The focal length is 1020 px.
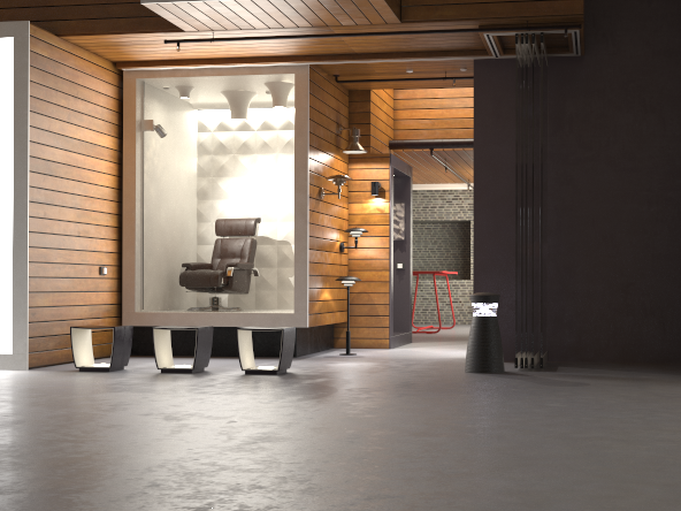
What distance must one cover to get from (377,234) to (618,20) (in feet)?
12.4

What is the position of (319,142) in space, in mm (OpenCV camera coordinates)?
(-219, -1202, 10924)

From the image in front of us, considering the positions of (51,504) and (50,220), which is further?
(50,220)

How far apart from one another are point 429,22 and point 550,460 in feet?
18.1

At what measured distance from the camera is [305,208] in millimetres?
10491

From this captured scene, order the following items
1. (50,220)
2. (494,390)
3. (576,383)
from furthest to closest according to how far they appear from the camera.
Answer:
1. (50,220)
2. (576,383)
3. (494,390)

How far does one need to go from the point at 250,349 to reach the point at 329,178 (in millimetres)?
2692

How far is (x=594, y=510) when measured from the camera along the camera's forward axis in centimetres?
334

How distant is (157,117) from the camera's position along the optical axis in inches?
452

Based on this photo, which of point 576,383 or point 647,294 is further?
point 647,294

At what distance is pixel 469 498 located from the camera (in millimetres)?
3557

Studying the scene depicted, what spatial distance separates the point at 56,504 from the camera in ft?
11.7

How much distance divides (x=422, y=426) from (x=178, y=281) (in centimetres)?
703

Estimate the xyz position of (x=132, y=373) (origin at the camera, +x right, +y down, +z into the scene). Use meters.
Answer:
(-1.76, 1.01, 8.85)

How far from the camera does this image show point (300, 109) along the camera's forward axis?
10536mm

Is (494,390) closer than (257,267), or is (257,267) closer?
(494,390)

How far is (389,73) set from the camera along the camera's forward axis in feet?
36.5

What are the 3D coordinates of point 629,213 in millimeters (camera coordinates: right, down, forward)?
(2844, -415, 9831)

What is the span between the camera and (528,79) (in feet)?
29.9

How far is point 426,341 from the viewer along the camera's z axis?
539 inches

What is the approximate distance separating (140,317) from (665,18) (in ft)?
20.1

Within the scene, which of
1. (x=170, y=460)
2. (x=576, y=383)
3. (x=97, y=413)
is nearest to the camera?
(x=170, y=460)

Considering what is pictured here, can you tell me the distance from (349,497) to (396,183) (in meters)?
9.92
